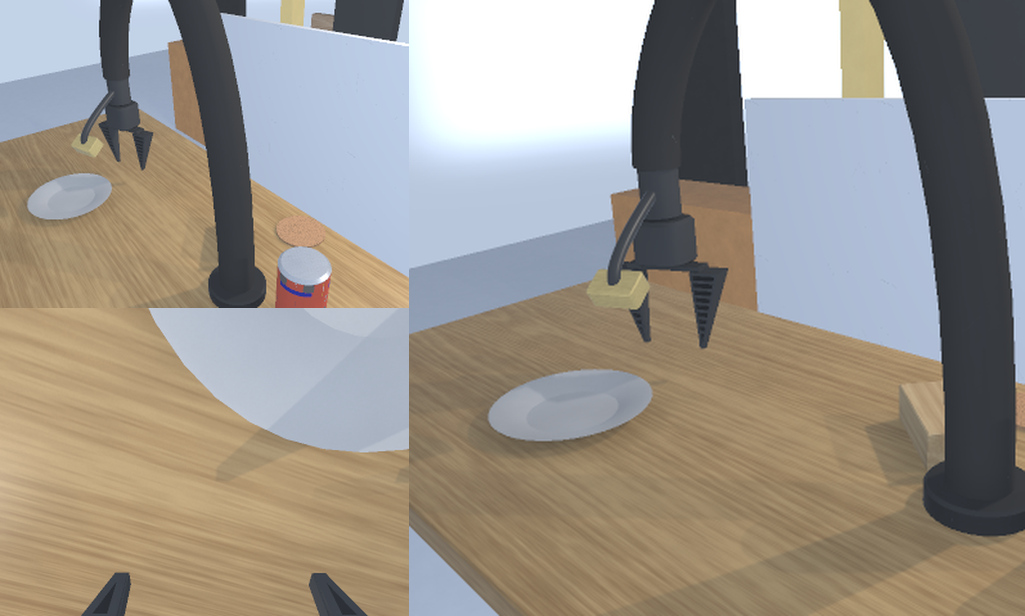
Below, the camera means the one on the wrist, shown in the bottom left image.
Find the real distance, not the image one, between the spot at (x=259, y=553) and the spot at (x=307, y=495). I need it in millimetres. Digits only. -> 41
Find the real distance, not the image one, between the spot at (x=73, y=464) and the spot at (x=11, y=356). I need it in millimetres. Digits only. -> 48
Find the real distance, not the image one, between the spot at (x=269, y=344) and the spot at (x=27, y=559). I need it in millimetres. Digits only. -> 159
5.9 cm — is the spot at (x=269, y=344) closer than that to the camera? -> No.
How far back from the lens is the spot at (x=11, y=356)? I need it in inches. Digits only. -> 4.9
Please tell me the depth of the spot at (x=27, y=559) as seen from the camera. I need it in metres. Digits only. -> 0.172
